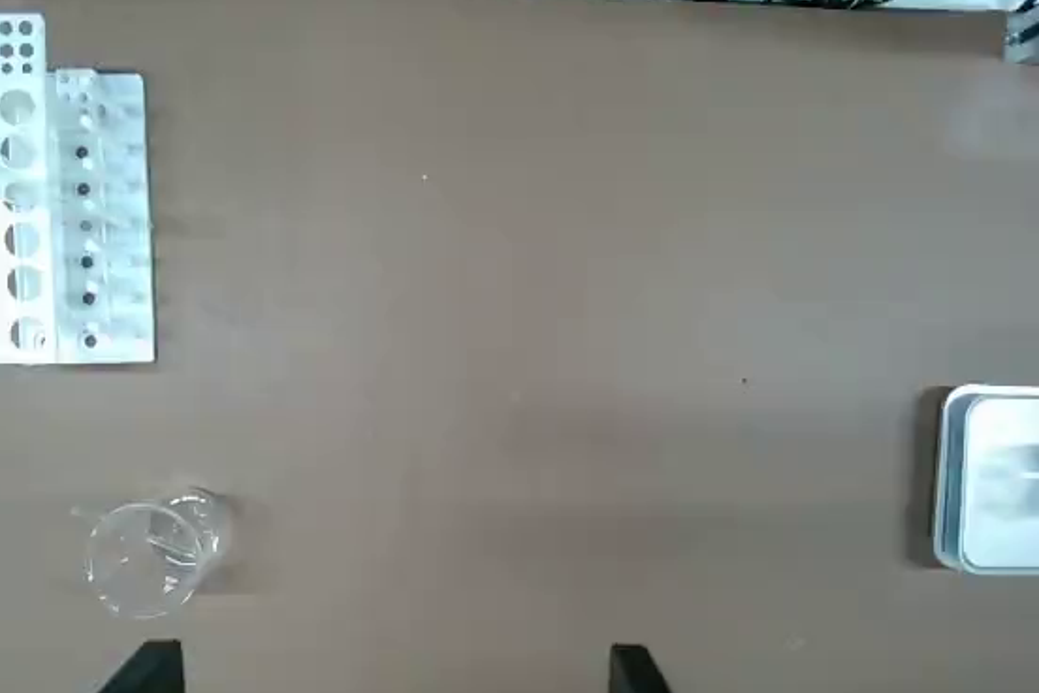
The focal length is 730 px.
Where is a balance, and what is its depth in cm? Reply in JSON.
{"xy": [985, 479], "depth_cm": 56.4}
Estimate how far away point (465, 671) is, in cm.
59.5
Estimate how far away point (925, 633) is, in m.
0.606
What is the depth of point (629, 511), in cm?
59.3
